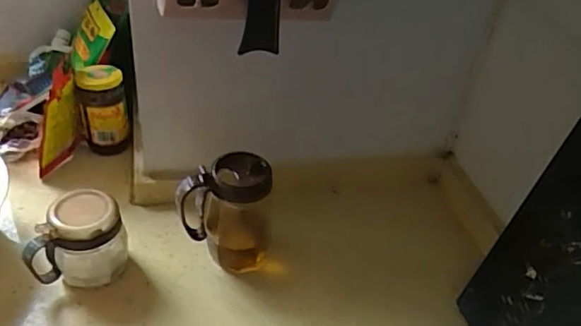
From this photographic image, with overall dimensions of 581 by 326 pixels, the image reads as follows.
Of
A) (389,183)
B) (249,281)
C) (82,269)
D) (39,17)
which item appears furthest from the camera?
(39,17)

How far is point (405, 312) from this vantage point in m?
0.65

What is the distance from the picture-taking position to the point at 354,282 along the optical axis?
67.9cm

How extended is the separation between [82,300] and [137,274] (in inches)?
2.66

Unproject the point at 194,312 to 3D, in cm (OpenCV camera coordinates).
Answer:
(-11.2, 17.5, 62.7)

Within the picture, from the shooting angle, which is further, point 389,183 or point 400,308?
point 389,183

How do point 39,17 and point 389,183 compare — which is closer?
point 389,183

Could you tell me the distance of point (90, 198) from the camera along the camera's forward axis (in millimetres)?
619

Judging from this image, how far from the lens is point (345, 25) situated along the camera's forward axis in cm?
70.5

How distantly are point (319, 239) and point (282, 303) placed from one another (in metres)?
0.11

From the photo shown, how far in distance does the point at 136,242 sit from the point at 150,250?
24mm

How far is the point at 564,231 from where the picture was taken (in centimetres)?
50.9

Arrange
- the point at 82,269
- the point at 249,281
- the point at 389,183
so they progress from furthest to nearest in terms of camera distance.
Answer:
the point at 389,183 > the point at 249,281 > the point at 82,269

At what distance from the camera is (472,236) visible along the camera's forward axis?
75.8cm

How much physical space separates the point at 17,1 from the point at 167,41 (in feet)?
2.04

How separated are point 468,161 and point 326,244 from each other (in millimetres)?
270

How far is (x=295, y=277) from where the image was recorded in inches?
26.47

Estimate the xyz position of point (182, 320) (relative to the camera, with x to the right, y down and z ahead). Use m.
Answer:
(-0.124, 0.181, 0.617)

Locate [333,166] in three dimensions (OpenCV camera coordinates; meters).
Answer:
(0.063, 0.006, 0.787)

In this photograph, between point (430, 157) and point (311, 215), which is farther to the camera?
point (430, 157)

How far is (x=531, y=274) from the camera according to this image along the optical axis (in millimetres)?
543

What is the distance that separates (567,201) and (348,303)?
27.5cm

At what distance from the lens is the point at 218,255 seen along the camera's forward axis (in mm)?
660
